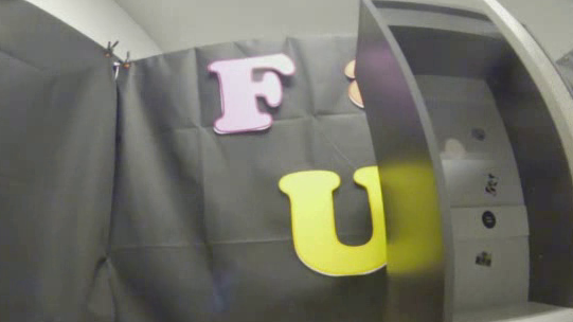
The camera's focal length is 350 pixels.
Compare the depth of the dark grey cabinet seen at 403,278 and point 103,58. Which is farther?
point 103,58

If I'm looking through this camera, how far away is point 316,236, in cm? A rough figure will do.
93

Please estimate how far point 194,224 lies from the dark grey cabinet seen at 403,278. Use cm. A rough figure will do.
62

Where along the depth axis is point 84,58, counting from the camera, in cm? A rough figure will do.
101

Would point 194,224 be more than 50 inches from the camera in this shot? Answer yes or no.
No.

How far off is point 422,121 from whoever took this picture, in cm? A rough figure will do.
48

